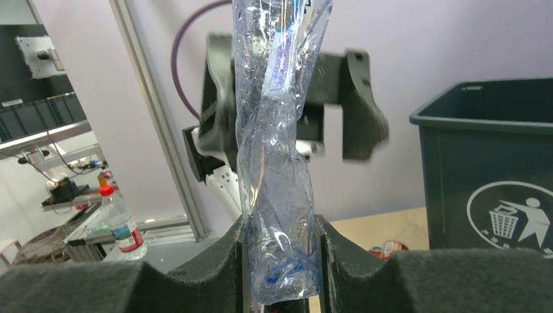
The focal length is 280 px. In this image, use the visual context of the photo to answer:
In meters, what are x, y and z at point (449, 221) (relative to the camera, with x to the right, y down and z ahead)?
(0.250, 0.091, 0.418)

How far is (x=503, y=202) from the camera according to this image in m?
0.348

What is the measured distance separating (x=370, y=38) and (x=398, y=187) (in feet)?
1.361

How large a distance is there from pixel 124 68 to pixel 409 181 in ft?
2.630

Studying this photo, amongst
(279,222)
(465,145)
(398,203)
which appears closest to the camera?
(279,222)

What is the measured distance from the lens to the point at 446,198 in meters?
0.406

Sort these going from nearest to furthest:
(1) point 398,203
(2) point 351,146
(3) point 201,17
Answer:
(2) point 351,146, (3) point 201,17, (1) point 398,203

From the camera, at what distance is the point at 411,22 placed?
25.64 inches

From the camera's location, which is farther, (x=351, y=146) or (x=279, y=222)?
(x=351, y=146)

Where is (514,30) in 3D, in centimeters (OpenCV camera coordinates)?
(54.2, -30.2, 65.1)

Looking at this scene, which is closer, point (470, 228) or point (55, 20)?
point (470, 228)

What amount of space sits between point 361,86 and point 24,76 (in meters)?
0.863

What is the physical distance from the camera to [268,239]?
0.418 feet

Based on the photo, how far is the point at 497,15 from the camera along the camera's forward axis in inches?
25.20

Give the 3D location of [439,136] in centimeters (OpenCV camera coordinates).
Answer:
(20.8, -3.2, 37.1)

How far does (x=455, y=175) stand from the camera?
380 millimetres

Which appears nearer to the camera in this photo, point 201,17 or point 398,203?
point 201,17

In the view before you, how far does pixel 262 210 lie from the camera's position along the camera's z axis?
0.423 feet

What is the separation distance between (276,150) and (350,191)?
733mm

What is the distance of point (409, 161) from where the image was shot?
78.5 cm

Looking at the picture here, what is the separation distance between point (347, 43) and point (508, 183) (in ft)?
1.553

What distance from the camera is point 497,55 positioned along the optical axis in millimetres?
675

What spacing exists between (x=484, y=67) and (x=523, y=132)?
50.3 centimetres
